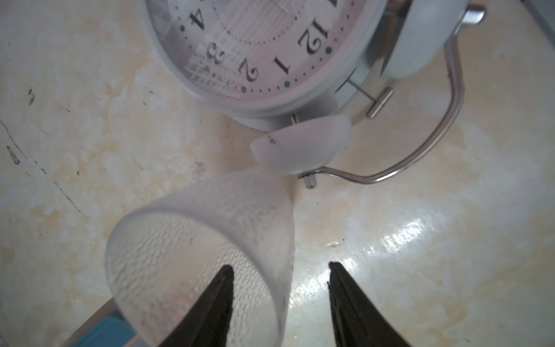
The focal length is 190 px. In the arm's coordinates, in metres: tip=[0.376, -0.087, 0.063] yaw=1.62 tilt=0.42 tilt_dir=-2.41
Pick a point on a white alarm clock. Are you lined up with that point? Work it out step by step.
White alarm clock: pixel (255, 45)
Where the gripper would land: (298, 234)
Gap right in the picture ≈ -0.012 m
Gap up in the picture ≈ 0.102 m
Picture right, in the arm's axes = (cos(yaw), sin(yaw)) = (cos(1.62), sin(1.62)) = (-0.049, 0.999)
Picture up, in the arm's axes = (-sin(yaw), cos(yaw)) = (-0.999, -0.049)
Move = gap right · picture right + gap up · picture up = -0.012 · (-0.049, 0.999) + 0.102 · (-0.999, -0.049) = (-0.101, -0.017) m
Target = tip + move = (0.376, -0.087) + (-0.101, -0.017) = (0.275, -0.104) m
Length of the move = √((-0.101)² + (-0.017)²) = 0.102 m
Lined up (within 0.02 m)? 0.102 ≥ 0.02, so no
